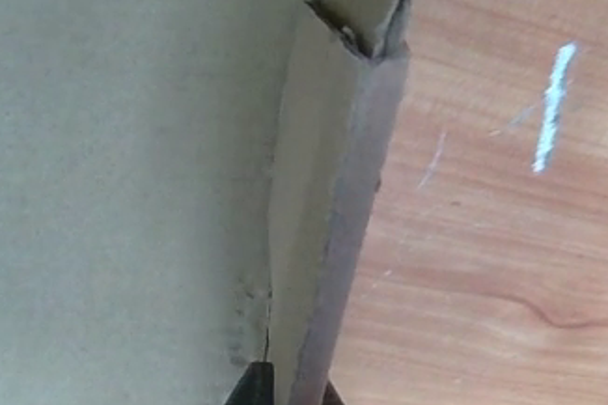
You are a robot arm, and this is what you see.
Relative to the camera, the plain brown cardboard mailer box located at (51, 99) sits at a depth of 0.128 m.
With respect to the gripper tips, the lateral displacement of the plain brown cardboard mailer box is 0.036 m to the left.
